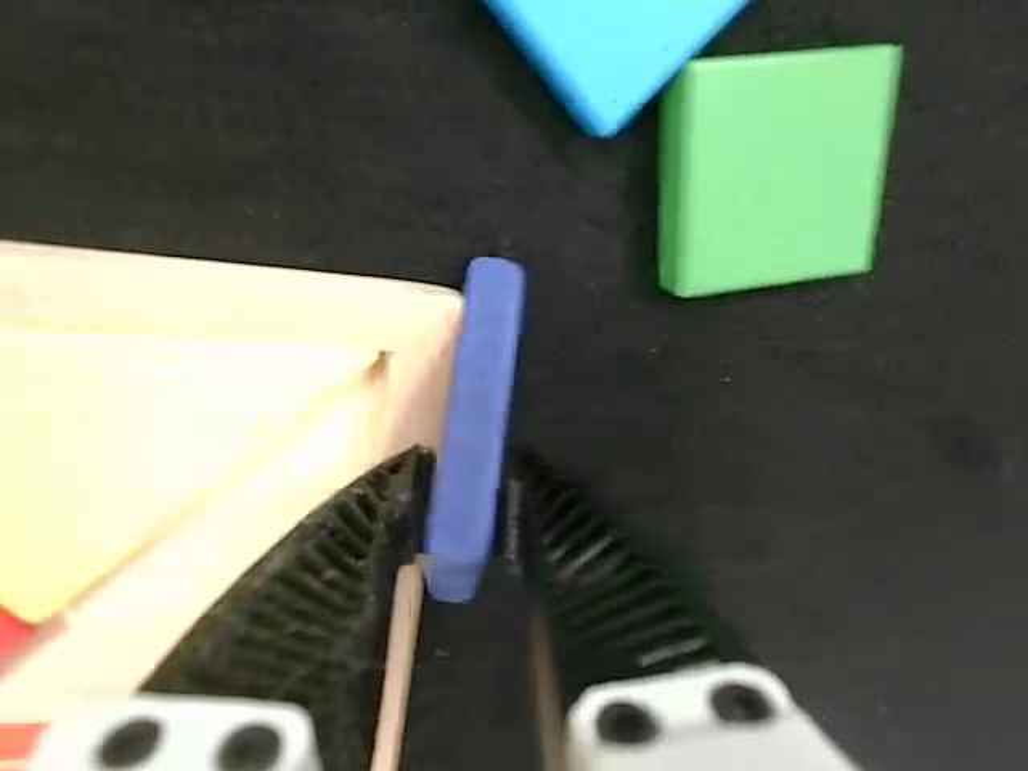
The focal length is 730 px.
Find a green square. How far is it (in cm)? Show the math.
Location: (773, 137)
Edge pixels: (779, 53), (779, 283)
Span in pixels = 283 - 53 = 230 px
Physical span ≈ 3.7 cm
Distance from the camera = focal length * physical span / span in pixels = 730 * 3.7 / 230 = 11.7 cm
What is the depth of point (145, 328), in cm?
11.5
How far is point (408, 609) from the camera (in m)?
0.145
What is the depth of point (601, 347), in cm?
13.8
